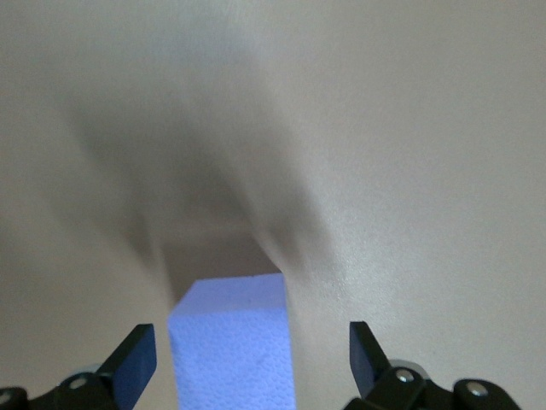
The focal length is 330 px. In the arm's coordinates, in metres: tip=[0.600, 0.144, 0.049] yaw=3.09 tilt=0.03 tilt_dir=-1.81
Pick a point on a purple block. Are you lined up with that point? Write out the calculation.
Purple block: at (231, 342)
Spot straight below the gripper: (253, 326)
Offset right in the image ~ -0.010 m
Offset up in the image ~ -0.003 m
Image right, in the arm's axes = (cos(yaw), sin(yaw)) = (cos(3.09), sin(3.09)) = (-0.999, 0.052)
Image up, in the arm's axes = (-sin(yaw), cos(yaw)) = (-0.052, -0.999)
Move = offset right * image right + offset up * image up = -0.010 * (-0.999, 0.052) + (-0.003) * (-0.052, -0.999) = (0.010, 0.002) m
Target = tip + move = (0.600, 0.144) + (0.010, 0.002) = (0.610, 0.146) m
Distance to move = sqrt(0.010**2 + 0.002**2) = 0.010 m
Lined up (within 0.02 m)? 0.010 < 0.02, so yes
